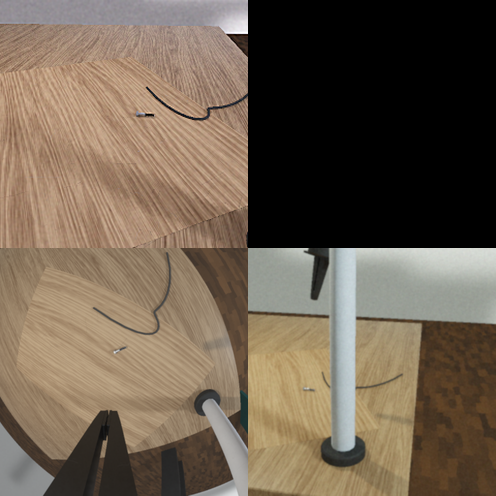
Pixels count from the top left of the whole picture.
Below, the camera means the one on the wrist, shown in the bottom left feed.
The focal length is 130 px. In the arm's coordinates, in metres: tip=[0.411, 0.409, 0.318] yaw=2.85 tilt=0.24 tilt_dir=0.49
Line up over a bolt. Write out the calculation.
Bolt: pixel (119, 350)
Spot straight below the gripper: (135, 351)
Error right in the picture ~ -0.040 m
Error up in the picture ~ 0.002 m
Picture right, in the arm's axes = (cos(yaw), sin(yaw)) = (cos(2.85), sin(2.85)) = (-0.958, 0.287)
Picture up, in the arm's axes = (-sin(yaw), cos(yaw)) = (-0.287, -0.958)
Move = error right * picture right + error up * picture up = -0.040 * (-0.958, 0.287) + 0.002 * (-0.287, -0.958) = (0.038, -0.013) m
New position = tip + move = (0.411, 0.409) + (0.038, -0.013) = (0.449, 0.396) m
Distance to move = sqrt(0.038**2 + (-0.013)**2) = 0.040 m
Lined up before the move (within 0.02 m)? 0.040 >= 0.02, so no
